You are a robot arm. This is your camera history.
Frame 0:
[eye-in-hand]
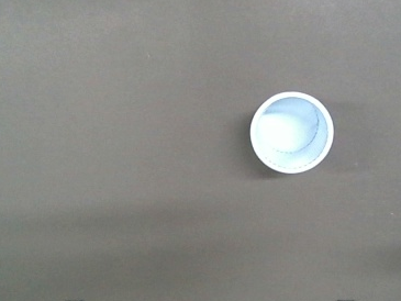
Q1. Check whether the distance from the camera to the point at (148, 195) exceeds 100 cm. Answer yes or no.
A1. No.

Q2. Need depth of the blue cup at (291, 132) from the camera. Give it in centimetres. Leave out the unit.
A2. 55.3

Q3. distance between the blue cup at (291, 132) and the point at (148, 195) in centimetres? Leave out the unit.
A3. 21.7

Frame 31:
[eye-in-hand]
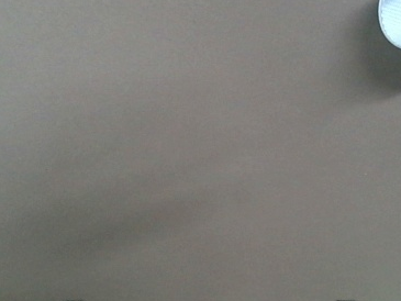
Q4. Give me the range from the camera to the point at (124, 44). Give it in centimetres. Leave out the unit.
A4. 36.5

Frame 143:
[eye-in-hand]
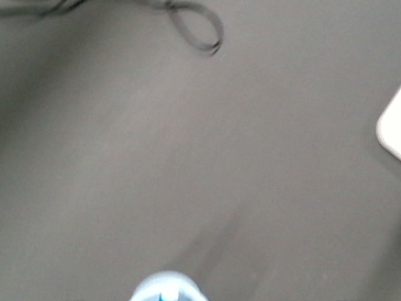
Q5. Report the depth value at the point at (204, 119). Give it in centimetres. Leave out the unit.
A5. 50.6

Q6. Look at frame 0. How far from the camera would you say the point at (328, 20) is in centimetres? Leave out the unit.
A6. 52.7

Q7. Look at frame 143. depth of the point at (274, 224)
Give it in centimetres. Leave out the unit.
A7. 49.7

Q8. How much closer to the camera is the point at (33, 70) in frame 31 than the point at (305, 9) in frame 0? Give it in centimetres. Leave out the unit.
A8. 15.8

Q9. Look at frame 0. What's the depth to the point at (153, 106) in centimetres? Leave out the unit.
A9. 58.1

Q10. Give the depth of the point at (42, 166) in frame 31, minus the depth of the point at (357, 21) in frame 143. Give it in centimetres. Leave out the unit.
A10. -13.5

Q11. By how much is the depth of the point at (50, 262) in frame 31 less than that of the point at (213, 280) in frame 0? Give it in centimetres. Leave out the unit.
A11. 15.7

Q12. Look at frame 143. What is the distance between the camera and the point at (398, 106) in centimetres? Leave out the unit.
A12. 51.8

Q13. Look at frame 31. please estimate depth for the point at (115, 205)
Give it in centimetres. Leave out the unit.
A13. 43.1

